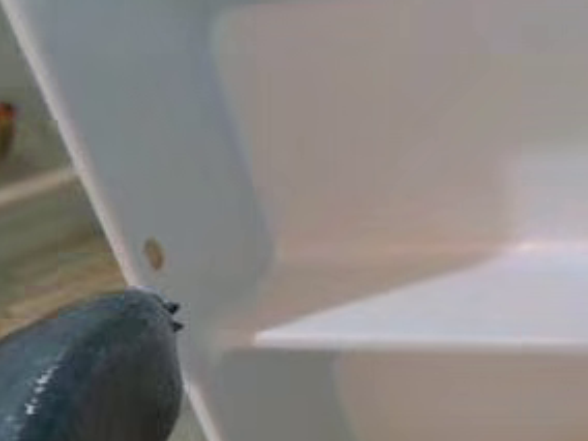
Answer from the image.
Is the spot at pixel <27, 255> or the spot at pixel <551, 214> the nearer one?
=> The spot at pixel <551, 214>.
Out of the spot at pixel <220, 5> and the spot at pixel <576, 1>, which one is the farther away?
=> The spot at pixel <220, 5>.
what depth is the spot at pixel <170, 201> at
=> About 41.7 centimetres.
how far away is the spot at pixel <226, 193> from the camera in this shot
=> About 44.5 centimetres.
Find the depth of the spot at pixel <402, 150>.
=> About 40.9 centimetres.
